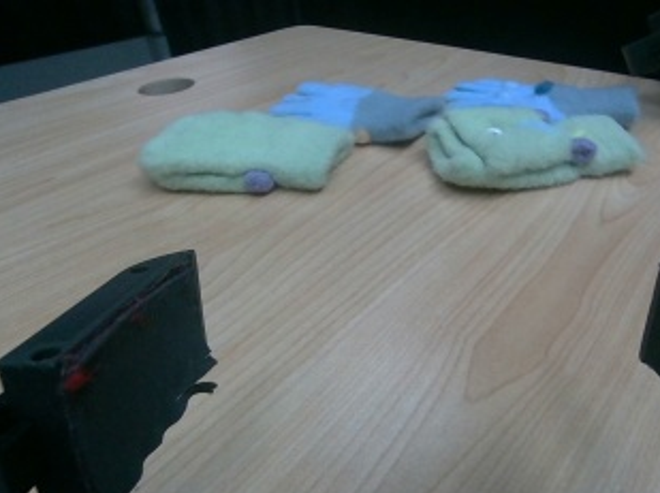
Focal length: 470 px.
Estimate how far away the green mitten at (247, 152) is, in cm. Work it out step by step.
Real size ≈ 11.7 cm
Endpoints: (142, 152), (349, 152)
Apparent size = 349 − 142 = 207 px
Depth = focal length × real size / apparent size = 470 × 11.7 / 207 = 26.6 cm
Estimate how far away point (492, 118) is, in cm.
27.1
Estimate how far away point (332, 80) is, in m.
0.421
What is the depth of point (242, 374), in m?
0.160
